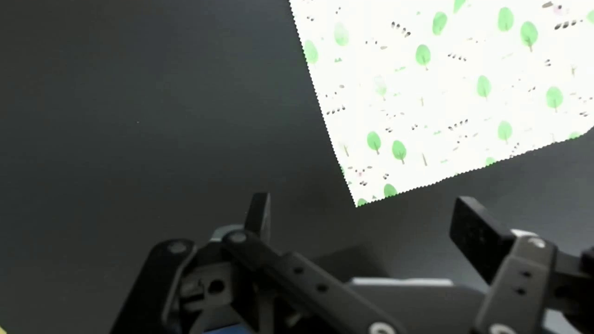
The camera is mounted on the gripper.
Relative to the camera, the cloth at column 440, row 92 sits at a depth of 11 inches.
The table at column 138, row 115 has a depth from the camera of 12 inches.
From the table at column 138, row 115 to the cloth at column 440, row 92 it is 10 inches.
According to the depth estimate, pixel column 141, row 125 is 12 inches from the camera.
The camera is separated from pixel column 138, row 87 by 12 inches.
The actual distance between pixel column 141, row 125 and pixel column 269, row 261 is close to 10 inches.
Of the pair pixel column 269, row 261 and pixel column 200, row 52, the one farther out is pixel column 200, row 52.
